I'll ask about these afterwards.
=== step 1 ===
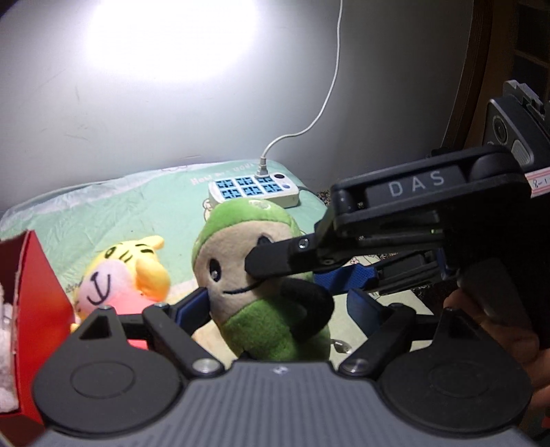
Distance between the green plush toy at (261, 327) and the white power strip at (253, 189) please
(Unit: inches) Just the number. 14.6
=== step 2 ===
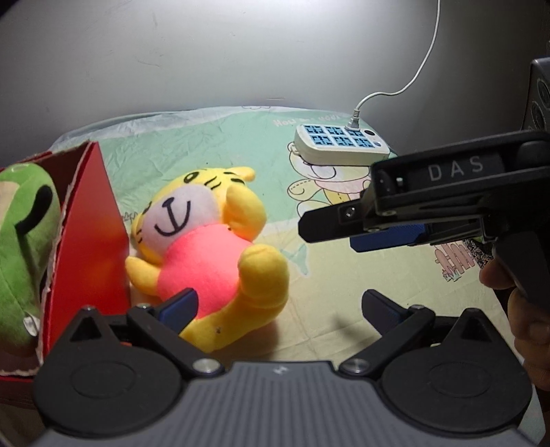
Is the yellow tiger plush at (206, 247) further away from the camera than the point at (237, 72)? No
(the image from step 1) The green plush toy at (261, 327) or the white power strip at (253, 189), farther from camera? white power strip
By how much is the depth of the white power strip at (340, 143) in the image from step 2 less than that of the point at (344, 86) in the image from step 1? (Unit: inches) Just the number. 9.5
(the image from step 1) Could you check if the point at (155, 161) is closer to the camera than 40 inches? Yes
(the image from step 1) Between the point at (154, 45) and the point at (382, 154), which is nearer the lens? point at (154, 45)
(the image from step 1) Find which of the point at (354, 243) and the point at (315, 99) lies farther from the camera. point at (315, 99)
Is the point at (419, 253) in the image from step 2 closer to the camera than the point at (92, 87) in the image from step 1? Yes
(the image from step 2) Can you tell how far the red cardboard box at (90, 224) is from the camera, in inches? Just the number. 5.5
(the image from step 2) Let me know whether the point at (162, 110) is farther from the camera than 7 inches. Yes
